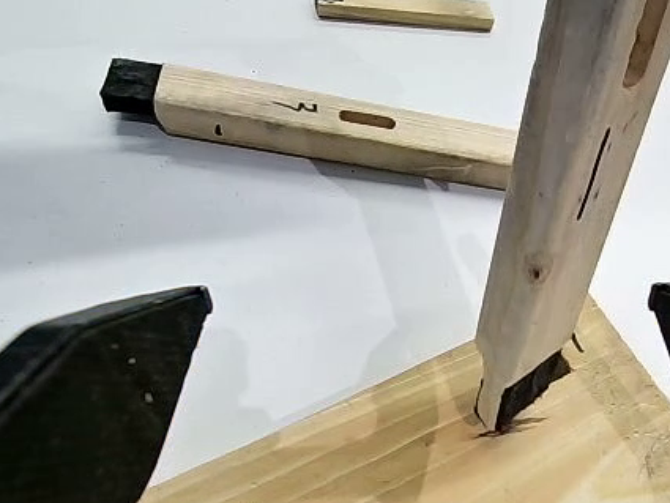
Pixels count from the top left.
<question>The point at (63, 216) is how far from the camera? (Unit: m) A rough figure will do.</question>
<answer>0.25 meters or so.</answer>
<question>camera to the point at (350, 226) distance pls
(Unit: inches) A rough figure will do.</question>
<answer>10 inches, roughly.</answer>
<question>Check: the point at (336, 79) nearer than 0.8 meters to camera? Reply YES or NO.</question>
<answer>YES.</answer>
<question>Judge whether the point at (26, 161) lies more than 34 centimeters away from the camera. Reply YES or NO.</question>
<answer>NO.</answer>
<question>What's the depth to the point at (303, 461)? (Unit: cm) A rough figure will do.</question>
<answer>Estimated at 17 centimeters.</answer>
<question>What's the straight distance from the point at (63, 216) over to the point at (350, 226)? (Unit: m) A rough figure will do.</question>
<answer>I get 0.13 meters.</answer>
